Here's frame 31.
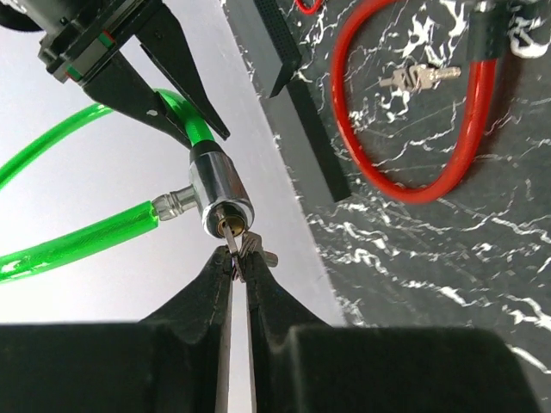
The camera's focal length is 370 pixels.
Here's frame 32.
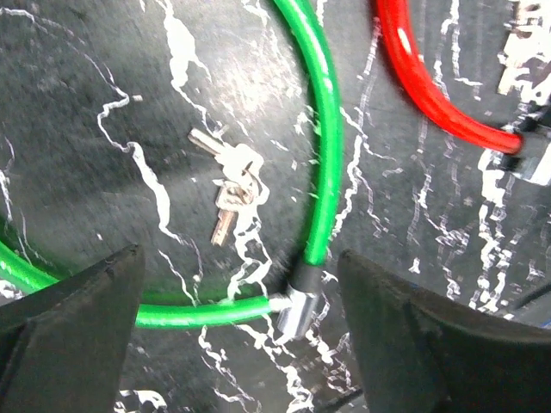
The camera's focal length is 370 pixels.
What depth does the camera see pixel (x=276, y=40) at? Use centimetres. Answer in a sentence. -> The camera is separated from pixel (x=276, y=40) by 17.2 centimetres.
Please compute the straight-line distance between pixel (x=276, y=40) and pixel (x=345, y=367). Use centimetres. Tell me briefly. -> Straight-line distance, pixel (x=276, y=40) to pixel (x=345, y=367): 29.1 centimetres.
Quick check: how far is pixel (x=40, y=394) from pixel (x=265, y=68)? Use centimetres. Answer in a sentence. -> The distance separating pixel (x=40, y=394) and pixel (x=265, y=68) is roughly 15.4 centimetres.
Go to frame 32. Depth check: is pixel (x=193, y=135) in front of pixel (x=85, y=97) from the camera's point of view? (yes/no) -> No.
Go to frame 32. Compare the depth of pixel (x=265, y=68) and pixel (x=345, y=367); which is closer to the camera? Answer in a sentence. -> In the depth comparison of pixel (x=265, y=68) and pixel (x=345, y=367), the closer one is pixel (x=265, y=68).
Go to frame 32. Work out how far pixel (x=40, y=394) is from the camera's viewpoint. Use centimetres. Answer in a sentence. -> Looking through the camera, pixel (x=40, y=394) is about 7.2 centimetres away.
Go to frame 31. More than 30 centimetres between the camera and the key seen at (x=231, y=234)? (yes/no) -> No.
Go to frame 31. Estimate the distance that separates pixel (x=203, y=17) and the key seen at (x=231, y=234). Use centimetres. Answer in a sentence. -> The direct distance between pixel (x=203, y=17) and the key seen at (x=231, y=234) works out to 62.2 centimetres.
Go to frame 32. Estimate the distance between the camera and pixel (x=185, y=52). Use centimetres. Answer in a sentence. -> The camera's distance to pixel (x=185, y=52) comes out to 15.8 centimetres.
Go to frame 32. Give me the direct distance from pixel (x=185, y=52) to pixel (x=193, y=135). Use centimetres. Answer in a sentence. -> Pixel (x=185, y=52) and pixel (x=193, y=135) sit about 3.8 centimetres from each other.
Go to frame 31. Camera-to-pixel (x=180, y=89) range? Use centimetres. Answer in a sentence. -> The distance from the camera to pixel (x=180, y=89) is 20.6 centimetres.
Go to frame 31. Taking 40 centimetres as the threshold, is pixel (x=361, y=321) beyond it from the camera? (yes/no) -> Yes.
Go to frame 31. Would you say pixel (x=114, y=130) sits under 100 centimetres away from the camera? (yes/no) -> Yes.
